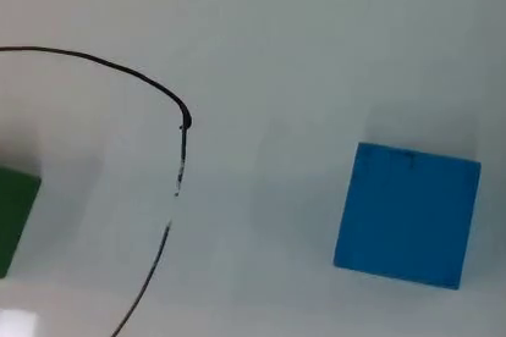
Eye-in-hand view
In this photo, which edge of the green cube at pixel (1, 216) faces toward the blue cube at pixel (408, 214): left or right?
right
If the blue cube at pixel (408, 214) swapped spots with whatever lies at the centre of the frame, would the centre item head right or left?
right
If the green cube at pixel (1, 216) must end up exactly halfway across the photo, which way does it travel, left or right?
right
